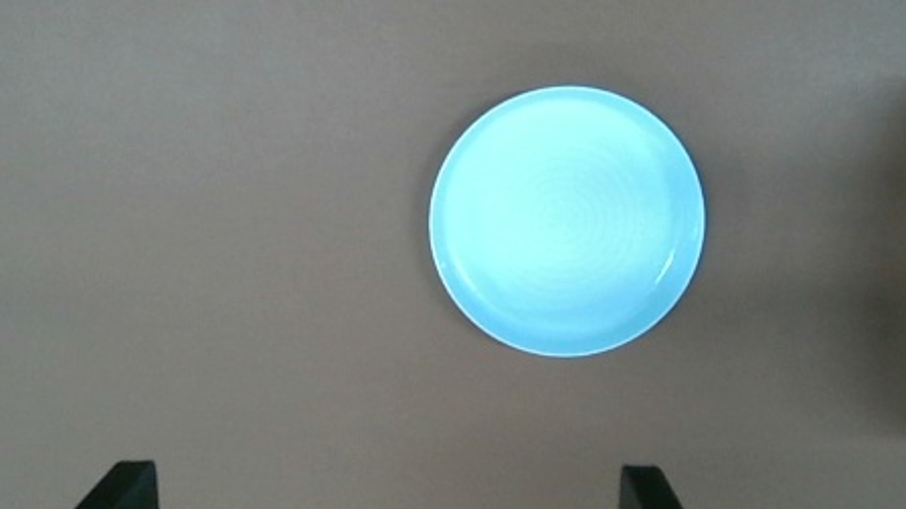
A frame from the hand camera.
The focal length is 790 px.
Question: For a 4.2 inches opening, is the blue plate at (567,202) narrow enough?
a. Yes
b. No
Answer: b.

Question: How far away does the blue plate at (567,202) sit from the point where this was shot?
a. 21.2 inches
b. 7.2 inches
c. 10.3 inches
d. 14.8 inches
Answer: a.

